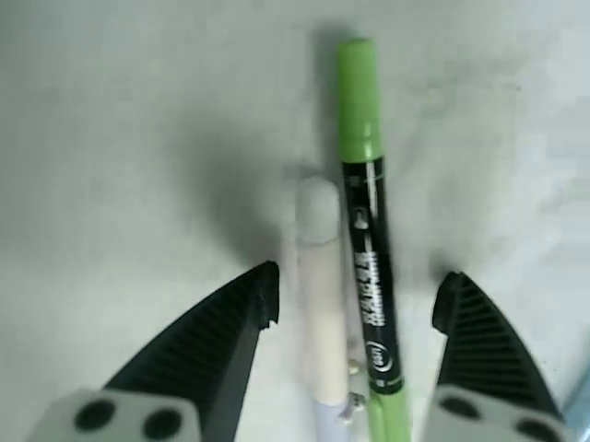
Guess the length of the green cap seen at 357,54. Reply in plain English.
I make the green cap seen at 357,54 about 0.032 meters.

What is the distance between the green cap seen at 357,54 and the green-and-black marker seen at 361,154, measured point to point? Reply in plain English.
About 0.026 meters apart.

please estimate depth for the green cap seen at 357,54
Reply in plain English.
Close to 0.106 meters.

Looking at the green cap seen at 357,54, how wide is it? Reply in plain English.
Probably around 0.010 meters.

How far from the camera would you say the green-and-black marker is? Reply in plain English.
Around 0.117 meters.

